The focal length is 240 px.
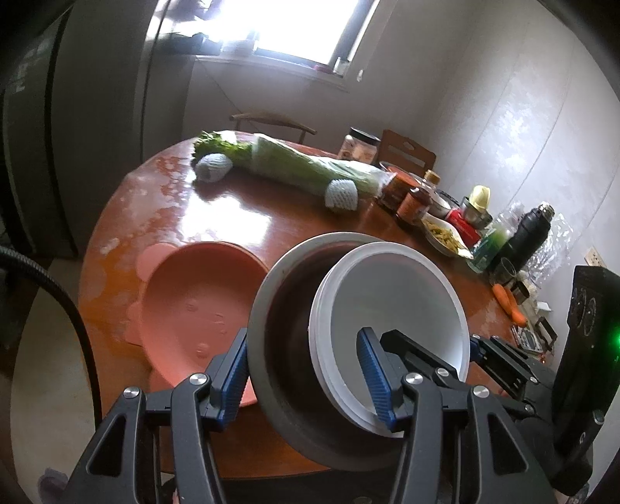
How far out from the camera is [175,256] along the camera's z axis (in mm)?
200

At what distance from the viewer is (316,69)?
99.5 centimetres

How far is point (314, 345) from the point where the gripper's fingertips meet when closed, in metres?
0.033

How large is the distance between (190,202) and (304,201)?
8.50 inches

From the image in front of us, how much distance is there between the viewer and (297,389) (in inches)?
4.52

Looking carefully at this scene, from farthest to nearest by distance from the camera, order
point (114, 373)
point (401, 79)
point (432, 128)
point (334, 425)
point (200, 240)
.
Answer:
1. point (432, 128)
2. point (401, 79)
3. point (200, 240)
4. point (114, 373)
5. point (334, 425)

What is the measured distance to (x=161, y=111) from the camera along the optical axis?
0.697 metres

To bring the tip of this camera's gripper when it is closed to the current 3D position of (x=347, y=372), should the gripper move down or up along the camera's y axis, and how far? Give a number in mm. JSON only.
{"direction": "down", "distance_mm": 27}

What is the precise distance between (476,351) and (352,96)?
4.902 feet

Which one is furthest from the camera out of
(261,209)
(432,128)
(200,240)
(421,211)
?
(432,128)

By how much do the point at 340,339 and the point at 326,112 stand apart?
1.446 meters

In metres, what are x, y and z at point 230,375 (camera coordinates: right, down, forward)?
(-0.029, 0.040, 0.081)

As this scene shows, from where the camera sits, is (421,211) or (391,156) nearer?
(421,211)

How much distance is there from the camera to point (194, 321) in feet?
0.645

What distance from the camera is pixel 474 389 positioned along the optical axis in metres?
0.064

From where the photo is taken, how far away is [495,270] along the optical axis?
0.519 m

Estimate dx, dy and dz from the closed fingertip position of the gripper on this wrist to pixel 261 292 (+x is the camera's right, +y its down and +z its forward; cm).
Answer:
(-2.3, -2.4, -1.3)

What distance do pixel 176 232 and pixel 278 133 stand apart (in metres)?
1.196

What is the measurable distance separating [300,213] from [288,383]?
34.4 centimetres

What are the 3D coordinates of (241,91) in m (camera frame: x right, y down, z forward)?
(-0.369, -1.005, 1.014)

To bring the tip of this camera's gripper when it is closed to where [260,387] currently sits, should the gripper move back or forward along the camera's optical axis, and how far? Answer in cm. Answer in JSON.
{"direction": "back", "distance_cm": 3.5}

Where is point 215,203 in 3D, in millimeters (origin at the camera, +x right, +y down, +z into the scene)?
(-152, -111, 358)

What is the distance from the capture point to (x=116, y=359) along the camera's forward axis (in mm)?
157

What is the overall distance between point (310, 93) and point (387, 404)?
4.870 ft

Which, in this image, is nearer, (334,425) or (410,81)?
(334,425)

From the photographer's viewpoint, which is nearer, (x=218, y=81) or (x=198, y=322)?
(x=198, y=322)

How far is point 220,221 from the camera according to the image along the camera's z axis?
1.088 ft
